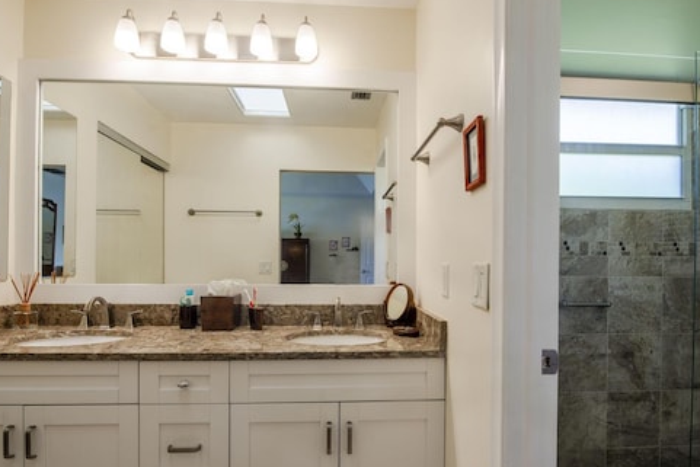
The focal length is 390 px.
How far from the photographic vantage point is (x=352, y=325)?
5.92 feet

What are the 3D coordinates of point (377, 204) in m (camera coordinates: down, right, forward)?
(-0.14, 0.14, 1.91)

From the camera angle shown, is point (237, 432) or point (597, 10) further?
point (597, 10)

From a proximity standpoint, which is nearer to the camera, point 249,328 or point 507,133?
point 507,133

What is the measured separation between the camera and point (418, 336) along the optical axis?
153 cm

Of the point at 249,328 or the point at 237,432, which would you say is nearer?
the point at 237,432

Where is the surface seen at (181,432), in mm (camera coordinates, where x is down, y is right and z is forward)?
(676, -570, 1265)

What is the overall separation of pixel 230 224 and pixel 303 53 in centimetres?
88

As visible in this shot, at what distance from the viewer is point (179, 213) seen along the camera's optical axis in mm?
1874

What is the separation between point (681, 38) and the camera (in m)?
1.74

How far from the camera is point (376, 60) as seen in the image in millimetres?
1921

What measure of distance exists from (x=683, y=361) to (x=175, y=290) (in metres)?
2.46

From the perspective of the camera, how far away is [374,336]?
5.43 ft

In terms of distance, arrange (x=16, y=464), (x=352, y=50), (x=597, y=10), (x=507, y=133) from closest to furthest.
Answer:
(x=507, y=133)
(x=16, y=464)
(x=597, y=10)
(x=352, y=50)

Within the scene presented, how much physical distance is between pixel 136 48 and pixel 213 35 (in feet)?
1.17

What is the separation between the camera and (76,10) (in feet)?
6.14

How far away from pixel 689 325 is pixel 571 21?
60.0 inches

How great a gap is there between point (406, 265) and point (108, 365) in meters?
1.26

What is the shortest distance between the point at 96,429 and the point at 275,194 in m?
1.17

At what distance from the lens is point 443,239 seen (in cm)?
139

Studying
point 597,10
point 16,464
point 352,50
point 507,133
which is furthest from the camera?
point 352,50

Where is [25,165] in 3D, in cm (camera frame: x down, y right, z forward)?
(-31, -149, 180)

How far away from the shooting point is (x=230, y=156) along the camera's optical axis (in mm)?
1911
